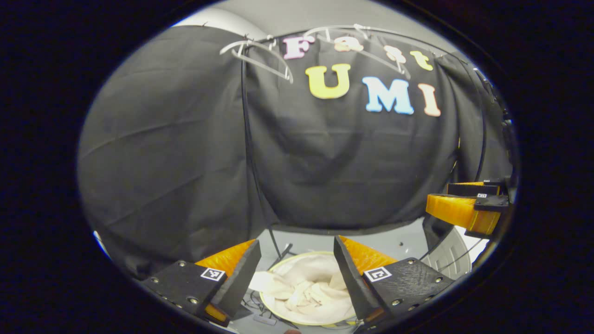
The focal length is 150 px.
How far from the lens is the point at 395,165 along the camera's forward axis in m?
0.81

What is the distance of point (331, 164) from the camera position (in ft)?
3.19

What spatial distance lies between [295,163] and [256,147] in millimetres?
319

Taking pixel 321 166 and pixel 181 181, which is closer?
pixel 181 181

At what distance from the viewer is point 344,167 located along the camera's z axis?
0.95m

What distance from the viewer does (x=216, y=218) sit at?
2.687 ft

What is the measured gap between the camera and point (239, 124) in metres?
1.00

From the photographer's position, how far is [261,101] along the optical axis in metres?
0.94

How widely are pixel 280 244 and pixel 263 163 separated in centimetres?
67.7

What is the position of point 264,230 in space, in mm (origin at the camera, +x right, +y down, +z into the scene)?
(-252, 556, 1078)

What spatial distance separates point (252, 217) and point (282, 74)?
123.0 centimetres

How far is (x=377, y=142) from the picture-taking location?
83.1 cm

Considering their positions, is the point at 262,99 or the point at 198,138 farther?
the point at 262,99

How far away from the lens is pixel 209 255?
71.5 centimetres

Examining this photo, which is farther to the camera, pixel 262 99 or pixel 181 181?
pixel 262 99

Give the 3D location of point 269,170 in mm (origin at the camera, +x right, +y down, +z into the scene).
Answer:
(-197, 7, 1076)

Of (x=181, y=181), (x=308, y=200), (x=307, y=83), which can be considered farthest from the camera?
(x=308, y=200)

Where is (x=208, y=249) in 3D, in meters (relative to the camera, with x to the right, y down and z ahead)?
(-0.583, 0.599, 0.719)

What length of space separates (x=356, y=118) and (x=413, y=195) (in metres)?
0.74

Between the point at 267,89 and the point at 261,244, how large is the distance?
1.26m

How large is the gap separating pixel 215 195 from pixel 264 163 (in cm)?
44.2

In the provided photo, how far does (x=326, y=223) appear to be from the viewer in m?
1.07

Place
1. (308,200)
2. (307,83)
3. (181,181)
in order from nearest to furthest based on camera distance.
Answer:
(181,181)
(307,83)
(308,200)
